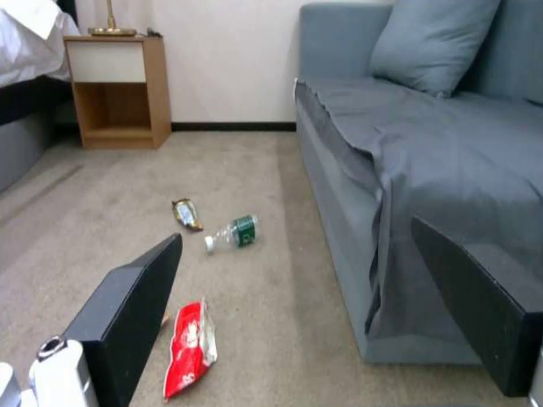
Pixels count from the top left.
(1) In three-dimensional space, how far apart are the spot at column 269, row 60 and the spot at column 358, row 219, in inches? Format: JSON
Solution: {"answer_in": 58.1}
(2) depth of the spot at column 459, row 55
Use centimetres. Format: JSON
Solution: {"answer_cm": 101.0}
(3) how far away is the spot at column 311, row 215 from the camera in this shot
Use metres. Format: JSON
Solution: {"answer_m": 1.033}
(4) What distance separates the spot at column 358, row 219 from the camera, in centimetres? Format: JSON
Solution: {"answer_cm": 50.0}
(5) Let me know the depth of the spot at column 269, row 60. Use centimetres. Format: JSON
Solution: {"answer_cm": 179.3}
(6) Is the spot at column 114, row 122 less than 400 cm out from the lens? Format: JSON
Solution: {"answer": true}
